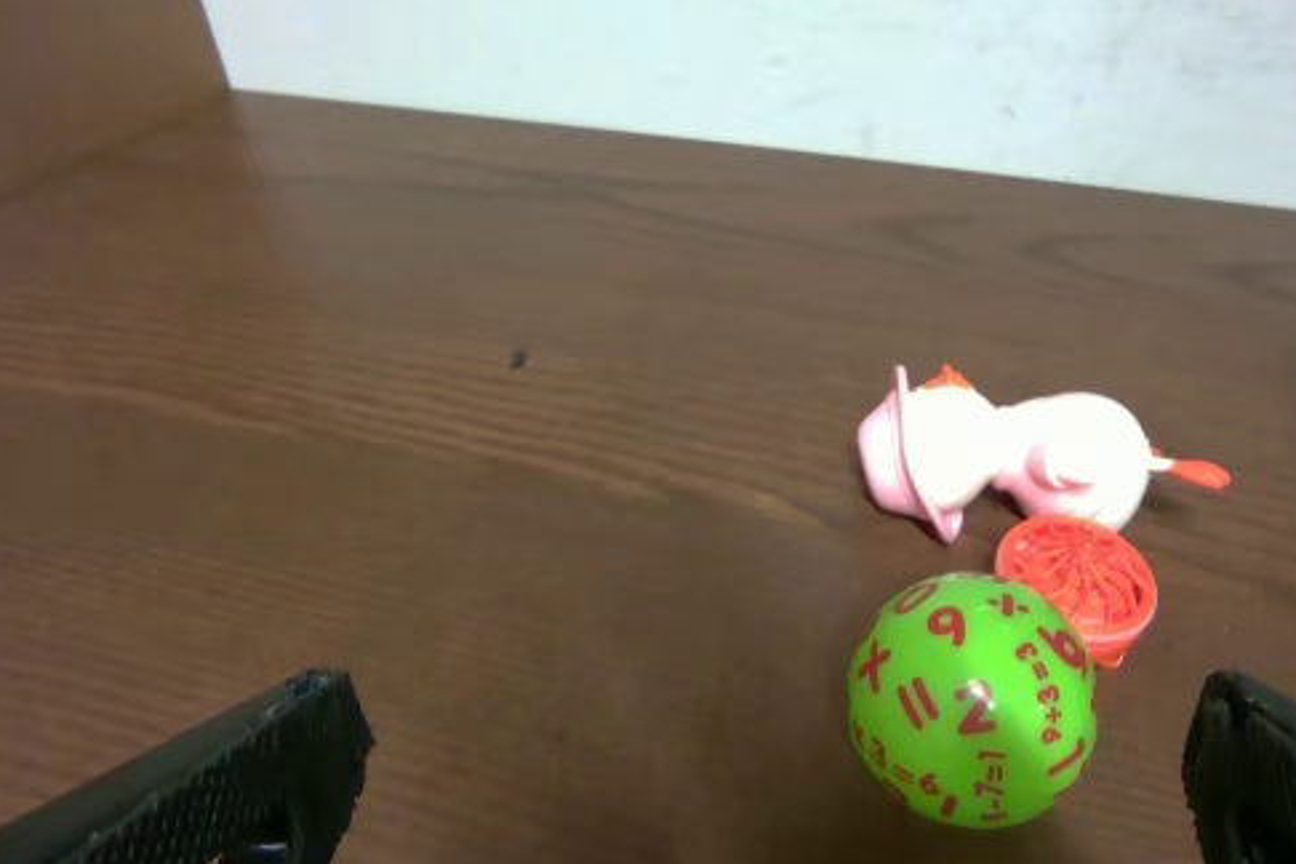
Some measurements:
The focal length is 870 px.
the green number ball at (972, 668) real width = 60 mm
proximity winner the pink-white duck toy at (1060, 449) vs the green number ball at (972, 668) = the green number ball
